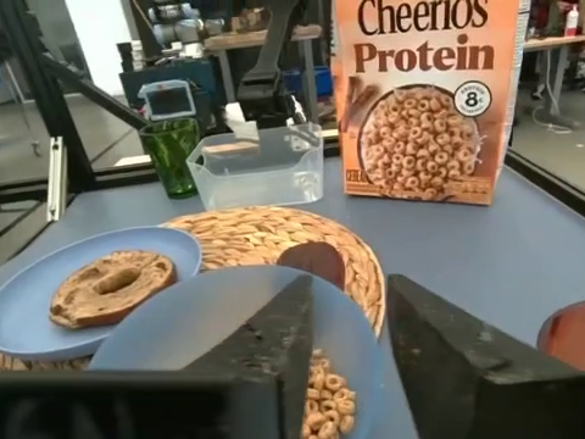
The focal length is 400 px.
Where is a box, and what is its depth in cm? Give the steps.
Pixel: (425, 50)
Endpoints: (336, 102), (507, 102)
Size in the image = 507 - 336 = 171 px
True size ≈ 20.4 cm
Depth = focal length × true size / size in the image = 400 × 20.4 / 171 = 47.7 cm
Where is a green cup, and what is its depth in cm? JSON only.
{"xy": [168, 135], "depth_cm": 57.6}
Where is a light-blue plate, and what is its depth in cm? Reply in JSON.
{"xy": [17, 328], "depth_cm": 34.8}
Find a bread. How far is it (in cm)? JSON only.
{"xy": [111, 285], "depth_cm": 38.7}
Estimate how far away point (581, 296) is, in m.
0.334
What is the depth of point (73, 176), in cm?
70.5
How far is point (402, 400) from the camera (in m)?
0.268
